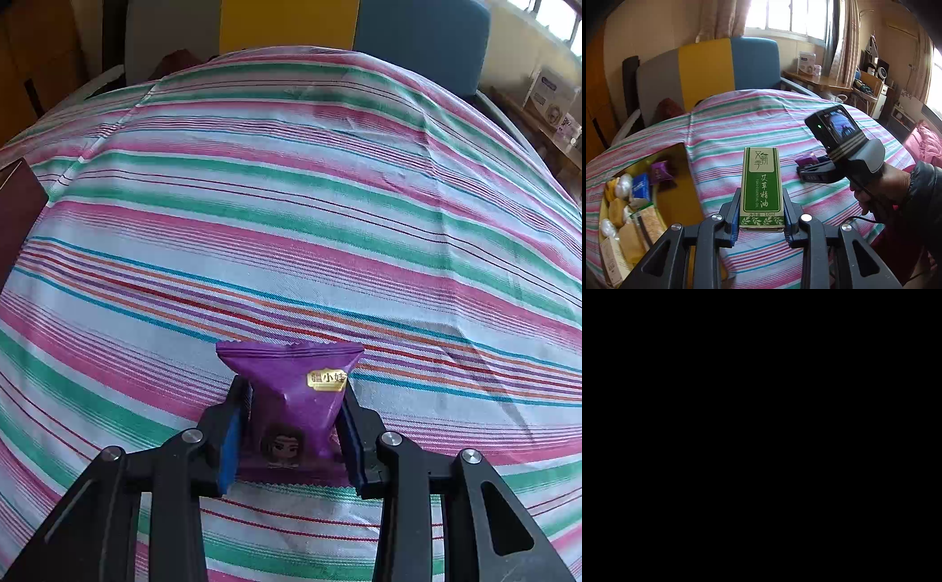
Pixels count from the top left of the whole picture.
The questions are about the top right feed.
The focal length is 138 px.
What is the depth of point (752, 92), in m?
0.499
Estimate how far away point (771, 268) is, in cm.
14.8
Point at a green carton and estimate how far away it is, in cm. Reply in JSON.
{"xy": [761, 189], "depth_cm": 9.8}
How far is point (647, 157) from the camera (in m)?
0.235
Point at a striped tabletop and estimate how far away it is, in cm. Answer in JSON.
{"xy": [742, 124], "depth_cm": 42.3}
